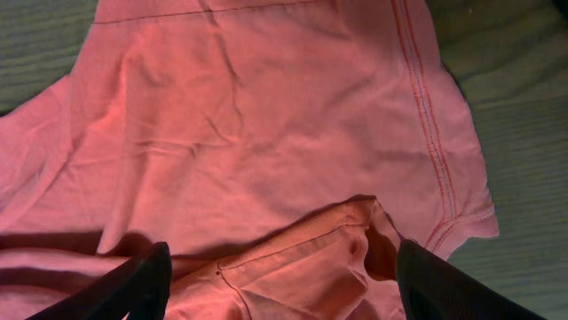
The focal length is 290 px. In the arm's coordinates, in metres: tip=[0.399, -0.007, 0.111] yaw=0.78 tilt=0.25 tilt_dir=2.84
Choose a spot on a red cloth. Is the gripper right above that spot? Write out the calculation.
Red cloth: pixel (240, 111)
Where the gripper would land: (301, 171)
Offset right in the image ≈ -0.045 m
Offset up in the image ≈ 0.043 m
Image right, in the arm's axes = (cos(yaw), sin(yaw)) = (cos(0.78), sin(0.78)) = (0.711, 0.703)
Image up, in the arm's axes = (-sin(yaw), cos(yaw)) = (-0.703, 0.711)
Move = offset right · image right + offset up · image up = -0.045 · (0.711, 0.703) + 0.043 · (-0.703, 0.711) = (-0.062, -0.001) m
Goal = tip + move = (0.399, -0.007) + (-0.062, -0.001) = (0.337, -0.008) m
Length of the move = √((-0.062)² + (-0.001)²) = 0.062 m
Lined up (within 0.02 m)? 0.062 ≥ 0.02, so no
